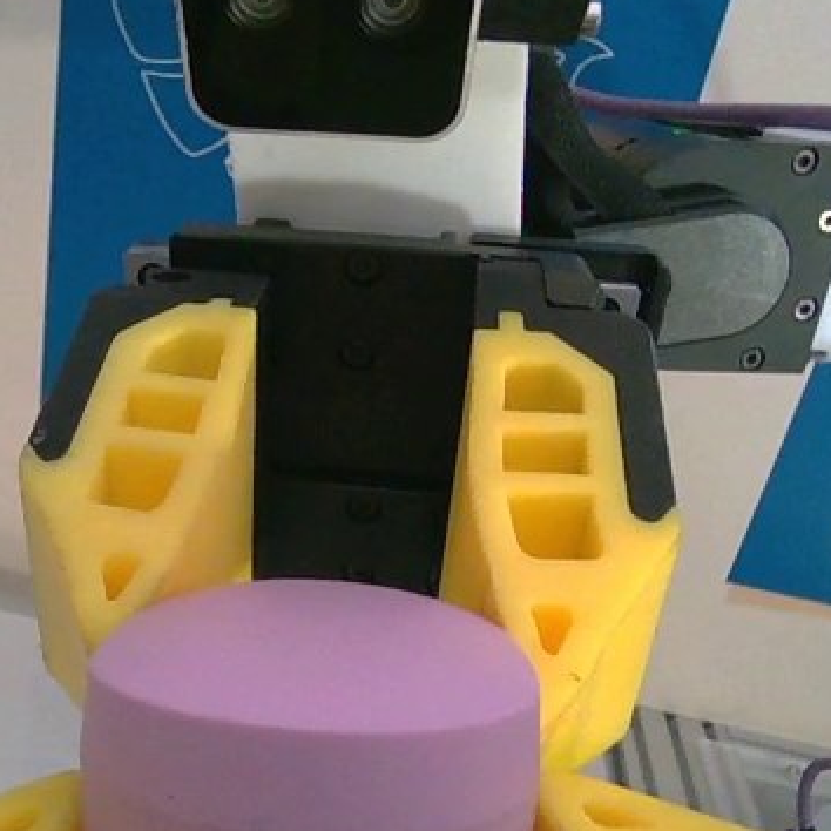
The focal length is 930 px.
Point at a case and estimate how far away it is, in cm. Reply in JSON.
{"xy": [301, 794], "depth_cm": 6.4}
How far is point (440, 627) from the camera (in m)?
0.09
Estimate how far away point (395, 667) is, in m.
0.08
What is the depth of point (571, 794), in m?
0.08
